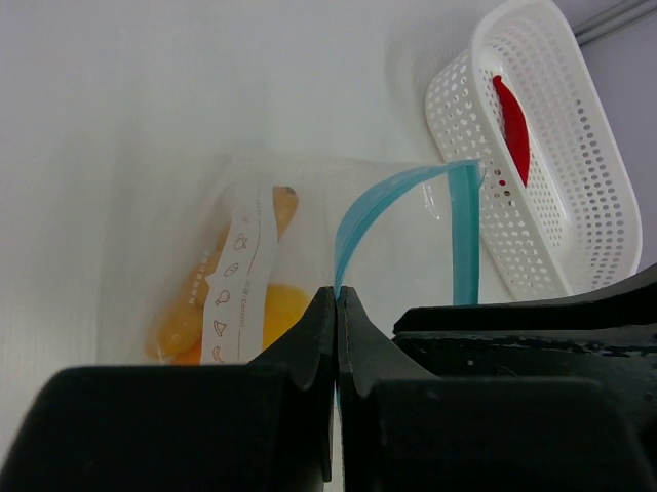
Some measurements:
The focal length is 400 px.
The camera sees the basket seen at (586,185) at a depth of 0.54 meters.
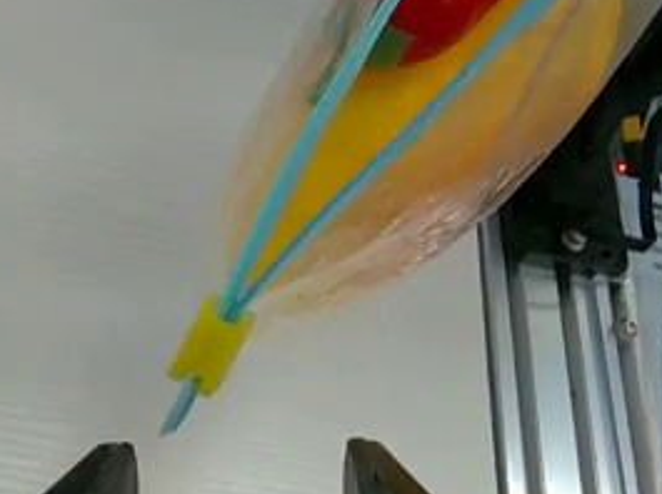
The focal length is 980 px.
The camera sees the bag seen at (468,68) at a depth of 0.21 meters.
